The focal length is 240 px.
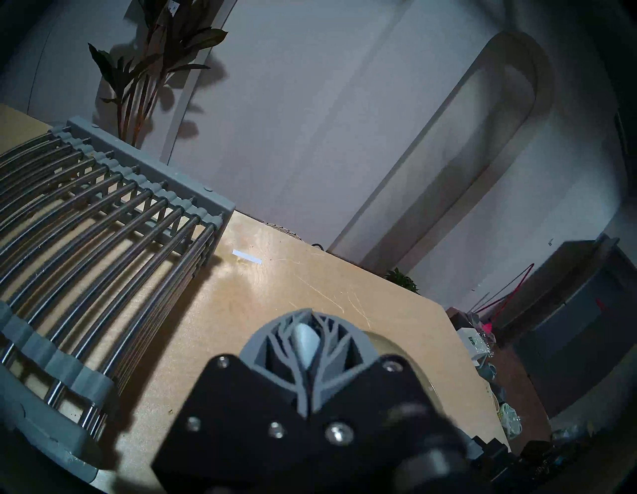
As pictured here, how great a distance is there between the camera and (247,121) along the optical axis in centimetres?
147.4

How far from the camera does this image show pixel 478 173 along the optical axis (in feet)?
5.987

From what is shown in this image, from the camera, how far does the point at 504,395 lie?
1.496 metres

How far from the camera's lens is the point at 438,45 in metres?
1.128

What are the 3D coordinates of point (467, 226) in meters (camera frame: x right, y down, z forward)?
(1.260, -0.150, 1.869)

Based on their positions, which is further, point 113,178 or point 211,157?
point 211,157

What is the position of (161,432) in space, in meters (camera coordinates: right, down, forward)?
(-0.113, 0.139, 0.149)

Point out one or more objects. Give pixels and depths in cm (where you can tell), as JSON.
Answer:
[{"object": "small white strip", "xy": [246, 257], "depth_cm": 34.3}, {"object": "pale handle", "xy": [304, 342]}]

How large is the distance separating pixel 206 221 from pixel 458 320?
9.128 ft

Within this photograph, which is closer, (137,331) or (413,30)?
(137,331)

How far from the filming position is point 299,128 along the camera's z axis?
5.009ft

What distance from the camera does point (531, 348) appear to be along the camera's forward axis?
2991mm

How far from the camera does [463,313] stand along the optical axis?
2805 mm

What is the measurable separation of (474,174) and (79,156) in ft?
7.524

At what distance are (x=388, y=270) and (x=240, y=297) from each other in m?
2.204

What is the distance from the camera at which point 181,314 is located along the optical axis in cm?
23.1

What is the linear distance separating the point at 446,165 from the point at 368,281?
1709 millimetres

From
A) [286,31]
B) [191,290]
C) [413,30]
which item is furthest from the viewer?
[286,31]
